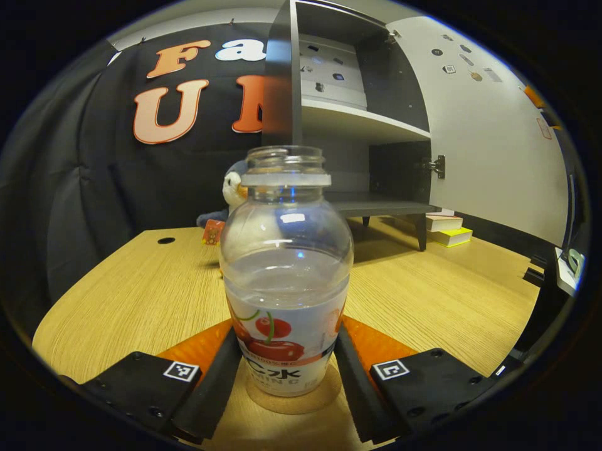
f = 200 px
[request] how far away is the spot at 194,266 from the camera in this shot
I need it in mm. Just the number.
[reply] 363
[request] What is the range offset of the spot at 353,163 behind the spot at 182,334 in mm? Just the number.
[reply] 407
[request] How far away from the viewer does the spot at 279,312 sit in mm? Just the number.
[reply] 76
